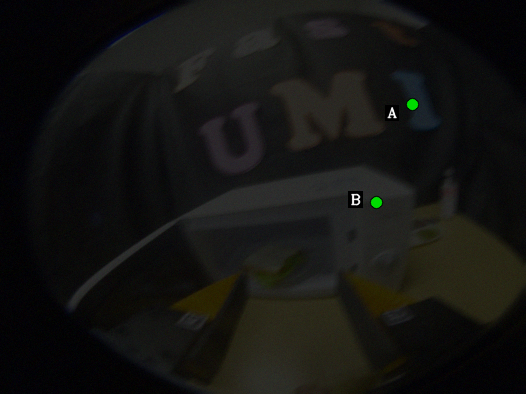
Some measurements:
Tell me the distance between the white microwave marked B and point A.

0.622 metres

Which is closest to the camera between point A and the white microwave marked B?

the white microwave marked B

